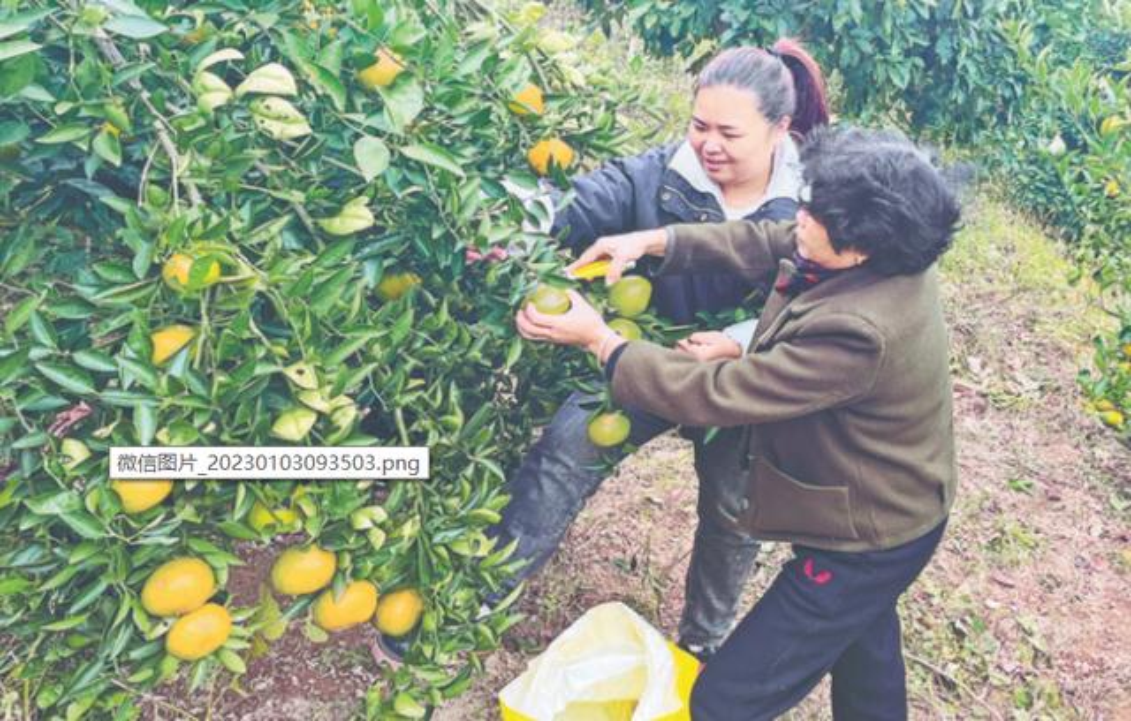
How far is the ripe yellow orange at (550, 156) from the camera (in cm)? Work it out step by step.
Opposite edges: (526, 156), (574, 156)
Real size ≈ 8.6 cm
Apparent size = 574 - 526 = 48 px
Focal length ≈ 1020 px
Depth = focal length * real size / apparent size = 1020 * 8.6 / 48 = 182.8 cm
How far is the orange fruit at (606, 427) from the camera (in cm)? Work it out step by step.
Opposite edges: (586, 429), (631, 429)
Real size ≈ 8.3 cm
Apparent size = 631 - 586 = 45 px
Depth = focal length * real size / apparent size = 1020 * 8.3 / 45 = 188.1 cm
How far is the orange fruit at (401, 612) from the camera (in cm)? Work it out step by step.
Opposite edges: (374, 612), (422, 612)
Real size ≈ 7.4 cm
Apparent size = 422 - 374 = 48 px
Depth = focal length * real size / apparent size = 1020 * 7.4 / 48 = 157.2 cm
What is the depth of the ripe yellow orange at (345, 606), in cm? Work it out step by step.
Opposite edges: (313, 620), (378, 593)
Real size ≈ 10.3 cm
Apparent size = sqrt((378 - 313)^2 + (620 - 593)^2) = 70 px
Depth = focal length * real size / apparent size = 1020 * 10.3 / 70 = 150.1 cm
